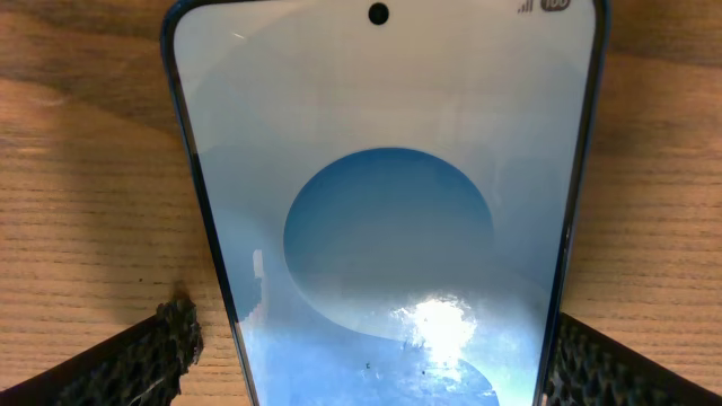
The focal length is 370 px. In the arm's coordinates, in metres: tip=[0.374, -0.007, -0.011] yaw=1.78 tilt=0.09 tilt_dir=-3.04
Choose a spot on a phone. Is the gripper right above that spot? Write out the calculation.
Phone: pixel (385, 117)
Spot straight below the gripper: (360, 332)
Gap right in the image ≈ 0.005 m
Gap up in the image ≈ 0.055 m
Image right, in the arm's axes = (cos(yaw), sin(yaw)) = (cos(1.78), sin(1.78)) = (-0.208, 0.978)
Image up, in the arm's axes = (-sin(yaw), cos(yaw)) = (-0.978, -0.208)
Move = gap right × image right + gap up × image up = 0.005 × (-0.208, 0.978) + 0.055 × (-0.978, -0.208) = (-0.055, -0.007) m
Goal = tip + move = (0.374, -0.007) + (-0.055, -0.007) = (0.319, -0.014) m
Distance to move = √((-0.055)² + (-0.007)²) = 0.055 m
Lined up (within 0.02 m)? 0.055 ≥ 0.02, so no
